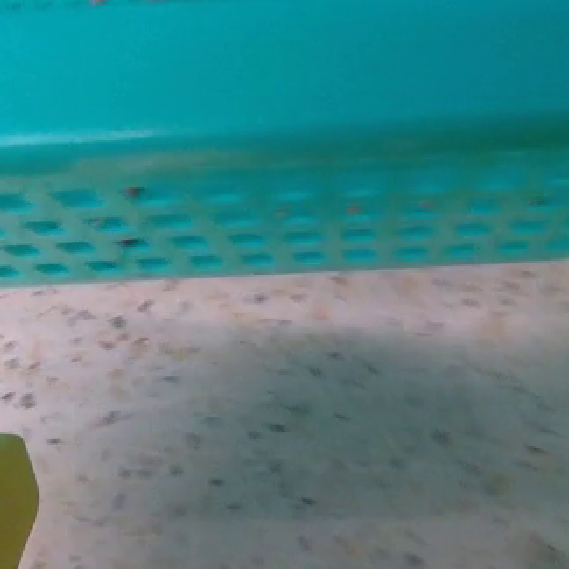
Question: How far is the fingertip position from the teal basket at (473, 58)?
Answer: Distance is 0.061m.

